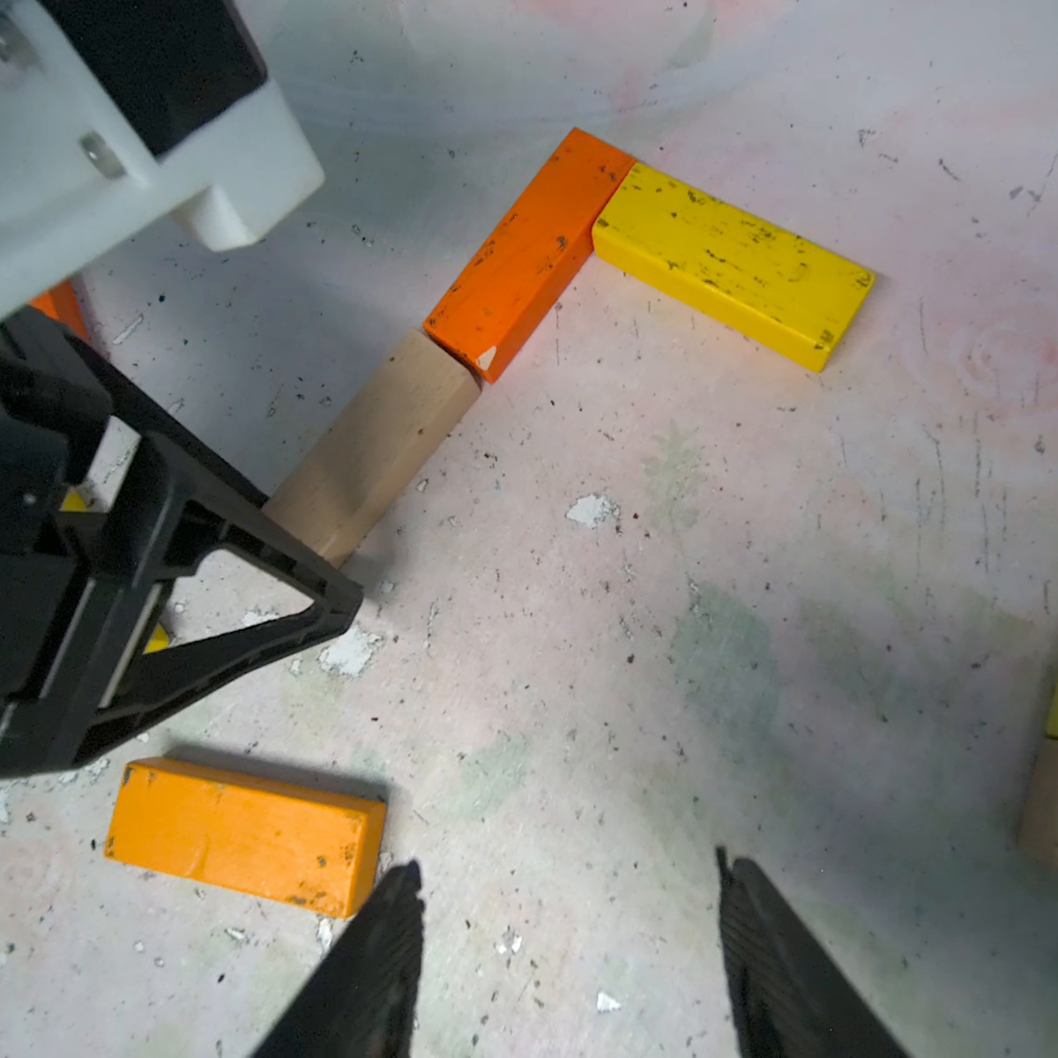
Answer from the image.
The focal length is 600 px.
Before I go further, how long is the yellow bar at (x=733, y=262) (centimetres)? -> Maybe 9 centimetres.
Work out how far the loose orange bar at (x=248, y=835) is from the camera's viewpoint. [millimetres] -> About 185 millimetres.
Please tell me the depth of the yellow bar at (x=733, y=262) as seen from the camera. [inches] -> About 8 inches.
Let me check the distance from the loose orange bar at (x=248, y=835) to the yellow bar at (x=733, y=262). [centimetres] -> Just about 23 centimetres.
